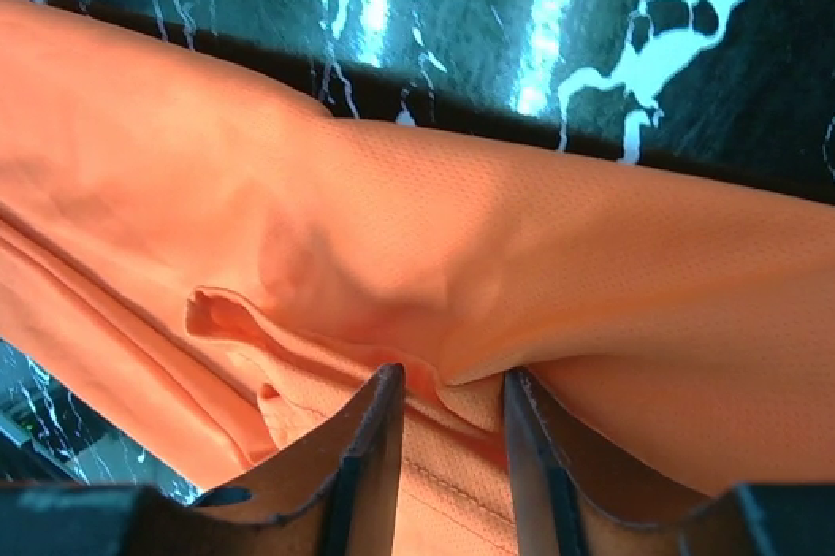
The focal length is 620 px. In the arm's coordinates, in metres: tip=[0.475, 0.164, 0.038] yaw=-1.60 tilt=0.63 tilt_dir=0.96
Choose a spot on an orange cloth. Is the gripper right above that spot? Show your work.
Orange cloth: pixel (211, 251)
Spot straight below the gripper: (454, 375)
Error right in the picture: about -0.099 m
Error up in the picture: about 0.004 m
Picture right, in the arm's axes = (cos(yaw), sin(yaw)) = (cos(-1.60), sin(-1.60)) = (-0.029, -1.000)
Picture up, in the arm's axes = (-sin(yaw), cos(yaw)) = (1.000, -0.029)
Move = error right * picture right + error up * picture up = -0.099 * (-0.029, -1.000) + 0.004 * (1.000, -0.029) = (0.007, 0.099) m
Target = tip + move = (0.475, 0.164) + (0.007, 0.099) = (0.482, 0.263) m
Distance to move = sqrt(0.007^2 + 0.099^2) = 0.099 m
Lined up (within 0.02 m)? 0.099 >= 0.02, so no
